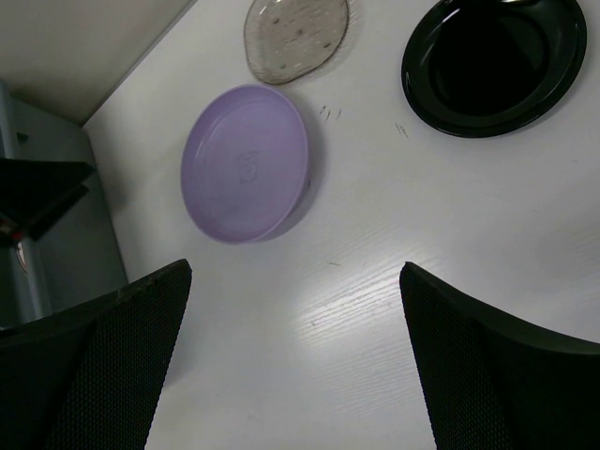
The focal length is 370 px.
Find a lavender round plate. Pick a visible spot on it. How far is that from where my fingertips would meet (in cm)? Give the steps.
Where the fingertips would meet: pixel (293, 269), depth ≈ 14.9 cm
Lavender round plate: pixel (245, 163), depth ≈ 47.7 cm
Forward = object depth − fingertip depth = 47.7 − 14.9 = 32.8 cm
Right of the fingertips ≈ -7.6 cm
Down from the fingertips ≈ -9.5 cm
Distance = √(forward² + right² + down²) = √(32.8² + (-7.6)² + (-9.5)²) = 35.0 cm
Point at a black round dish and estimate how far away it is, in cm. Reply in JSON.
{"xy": [488, 65], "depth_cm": 33.6}
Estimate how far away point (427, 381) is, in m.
0.115
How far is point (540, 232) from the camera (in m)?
0.313
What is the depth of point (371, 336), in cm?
37.8
